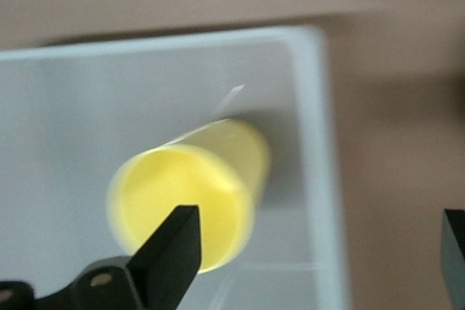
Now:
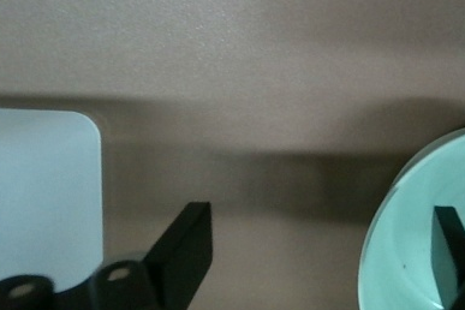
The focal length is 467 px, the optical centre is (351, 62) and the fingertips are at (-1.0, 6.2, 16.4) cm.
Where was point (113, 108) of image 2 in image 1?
[326, 21]
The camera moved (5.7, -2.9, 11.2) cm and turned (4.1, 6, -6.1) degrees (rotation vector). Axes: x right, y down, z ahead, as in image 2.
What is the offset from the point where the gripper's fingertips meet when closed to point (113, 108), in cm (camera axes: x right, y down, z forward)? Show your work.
Match in image 1: (326, 21)
Lens distortion: small
Corrected for the turn = (326, 21) rotated by (-4.1, -6, 6.1) degrees = (280, 49)
Parallax in x = 280 - 113 = 167 px
Pixels from centre = 280 - 351 = -71 px
Depth = (focal length * move right - pixels from centre * move ahead) / parallax = (467 * 5.7 - (-71) * 11.2) / 167 = (2661.9 - (-795.2)) / 167 = 3457.1 / 167 = 20.7 cm
Right of the camera = (x - centre x) * depth / focal length = (113 - 351) * 20.7 / 467 = -10.5 cm
Down from the camera = (y - centre y) * depth / focal length = (108 - 62) * 20.7 / 467 = 2.0 cm
Offset = (right, down, depth) - fingertips = (-10.5, 2.0, 20.7) - (-1.0, 6.2, 16.4) = (-9.5, -4.2, 4.3) cm
Would closing now pinch that exact spot? no
